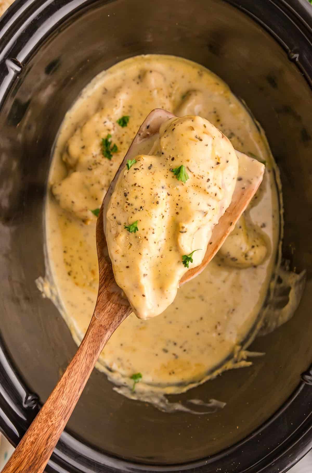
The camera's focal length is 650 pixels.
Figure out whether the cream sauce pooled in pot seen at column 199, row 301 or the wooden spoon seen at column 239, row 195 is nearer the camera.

The wooden spoon

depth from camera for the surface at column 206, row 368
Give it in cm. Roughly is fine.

47 cm

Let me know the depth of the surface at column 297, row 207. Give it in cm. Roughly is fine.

45 cm

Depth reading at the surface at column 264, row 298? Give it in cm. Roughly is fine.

47 cm

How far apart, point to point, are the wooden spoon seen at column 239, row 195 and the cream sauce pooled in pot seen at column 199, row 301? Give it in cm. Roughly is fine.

11 cm

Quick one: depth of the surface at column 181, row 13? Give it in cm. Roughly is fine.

43 cm

